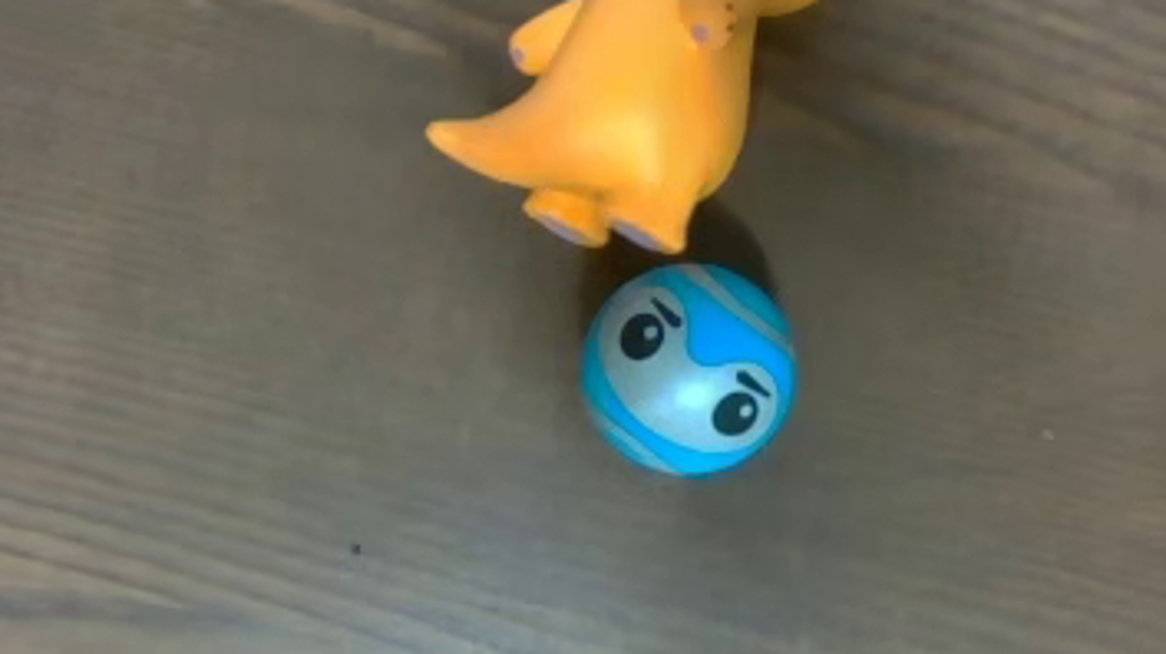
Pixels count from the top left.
<question>Could you tell me the width of the blue face ball at pixel <692, 364>?
A: 8.7 centimeters
B: 5.5 centimeters</question>
<answer>B</answer>
<question>From the camera, how far is the blue face ball at pixel <692, 364>?
A: 27.1 centimeters
B: 49.2 centimeters</question>
<answer>A</answer>
<question>Tell me the distance from the viewpoint to the orange dinosaur toy at pixel <619, 137>.
A: 122.9 centimeters
B: 28.2 centimeters
C: 256.5 centimeters
D: 58.9 centimeters</question>
<answer>B</answer>
